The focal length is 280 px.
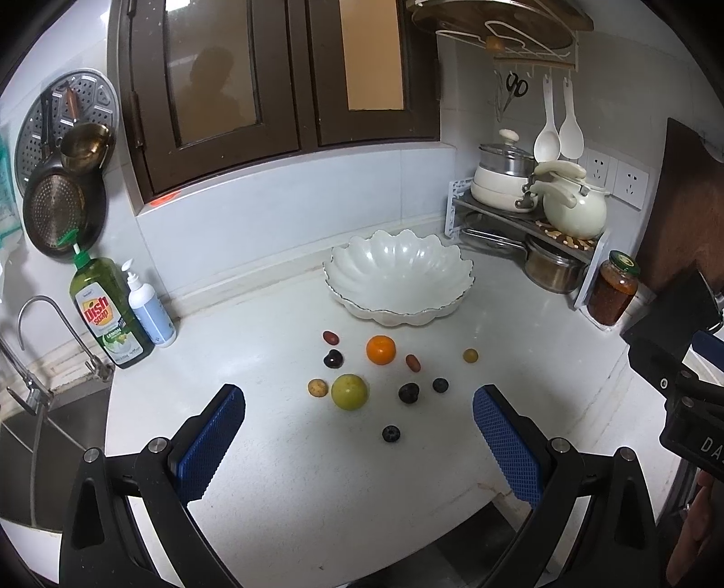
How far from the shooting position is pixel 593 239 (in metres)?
0.442

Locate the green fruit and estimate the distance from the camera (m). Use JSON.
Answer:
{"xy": [350, 391], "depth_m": 0.339}

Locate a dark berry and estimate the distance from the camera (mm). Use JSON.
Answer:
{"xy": [390, 433], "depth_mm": 317}

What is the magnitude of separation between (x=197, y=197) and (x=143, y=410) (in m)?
0.400

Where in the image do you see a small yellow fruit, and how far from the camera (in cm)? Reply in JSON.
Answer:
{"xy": [471, 355], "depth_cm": 39.5}

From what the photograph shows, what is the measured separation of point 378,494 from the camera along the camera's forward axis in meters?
0.265

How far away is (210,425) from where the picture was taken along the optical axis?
0.251 feet

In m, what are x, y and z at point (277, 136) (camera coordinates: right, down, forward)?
(-0.174, -0.365, 0.496)

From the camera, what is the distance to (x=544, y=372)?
36.9 cm

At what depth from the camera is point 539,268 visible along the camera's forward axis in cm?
52.2

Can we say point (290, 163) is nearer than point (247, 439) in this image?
No

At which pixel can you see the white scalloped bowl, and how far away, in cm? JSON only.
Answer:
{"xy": [441, 267], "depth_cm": 56.5}

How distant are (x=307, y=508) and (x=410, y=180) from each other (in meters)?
0.690

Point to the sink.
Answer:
[27, 434]

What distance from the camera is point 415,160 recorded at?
0.604 m

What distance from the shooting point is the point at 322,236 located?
61.6 centimetres

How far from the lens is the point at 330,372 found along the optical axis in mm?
411

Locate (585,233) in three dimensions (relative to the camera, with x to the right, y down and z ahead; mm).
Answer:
(472, -154, 421)

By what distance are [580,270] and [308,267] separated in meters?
0.628

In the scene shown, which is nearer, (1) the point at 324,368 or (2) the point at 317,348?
(1) the point at 324,368

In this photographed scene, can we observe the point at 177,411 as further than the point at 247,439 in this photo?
Yes

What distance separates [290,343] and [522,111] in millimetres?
729
